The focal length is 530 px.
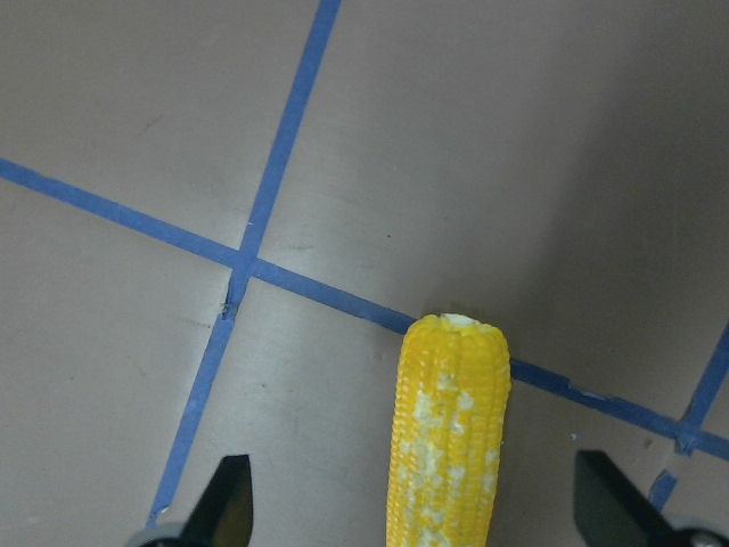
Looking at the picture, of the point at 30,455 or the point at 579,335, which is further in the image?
the point at 30,455

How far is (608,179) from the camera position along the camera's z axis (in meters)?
0.252

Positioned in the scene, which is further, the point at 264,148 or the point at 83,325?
the point at 83,325

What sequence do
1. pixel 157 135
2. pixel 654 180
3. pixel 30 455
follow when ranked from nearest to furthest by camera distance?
pixel 654 180 < pixel 157 135 < pixel 30 455

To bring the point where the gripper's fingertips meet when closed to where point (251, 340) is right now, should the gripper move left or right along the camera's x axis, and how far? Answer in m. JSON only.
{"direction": "left", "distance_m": 0.074}

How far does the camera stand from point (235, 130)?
0.268m

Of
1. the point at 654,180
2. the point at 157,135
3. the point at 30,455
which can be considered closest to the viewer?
the point at 654,180

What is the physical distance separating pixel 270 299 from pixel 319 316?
0.090 feet

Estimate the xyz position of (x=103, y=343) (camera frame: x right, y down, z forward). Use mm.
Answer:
(-145, 37, 290)

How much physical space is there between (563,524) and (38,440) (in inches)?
11.59

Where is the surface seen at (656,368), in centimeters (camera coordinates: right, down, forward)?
(14.3, 4.6, 26.0)

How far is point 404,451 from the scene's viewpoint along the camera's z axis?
0.785ft

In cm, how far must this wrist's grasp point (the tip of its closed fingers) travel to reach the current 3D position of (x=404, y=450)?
8.2

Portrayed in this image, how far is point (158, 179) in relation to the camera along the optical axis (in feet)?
0.904

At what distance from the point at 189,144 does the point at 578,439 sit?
24.9cm

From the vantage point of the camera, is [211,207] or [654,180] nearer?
[654,180]

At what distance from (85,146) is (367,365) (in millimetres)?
187

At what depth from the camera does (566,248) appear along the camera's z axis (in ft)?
0.847

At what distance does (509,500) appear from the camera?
27.7cm

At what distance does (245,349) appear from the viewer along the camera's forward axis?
28.2cm

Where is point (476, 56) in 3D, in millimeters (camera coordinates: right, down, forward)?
(52, -104, 252)

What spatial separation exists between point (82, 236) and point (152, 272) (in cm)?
4.3

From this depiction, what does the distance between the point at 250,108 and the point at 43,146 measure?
11.5 centimetres

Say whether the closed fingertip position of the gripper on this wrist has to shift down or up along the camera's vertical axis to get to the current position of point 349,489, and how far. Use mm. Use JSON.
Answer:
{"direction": "down", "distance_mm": 58}

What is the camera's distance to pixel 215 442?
29.0cm

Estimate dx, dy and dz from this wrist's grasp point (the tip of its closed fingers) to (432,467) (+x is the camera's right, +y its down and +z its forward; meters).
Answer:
(0.016, 0.026, 0.069)

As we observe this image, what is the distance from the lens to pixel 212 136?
0.270 metres
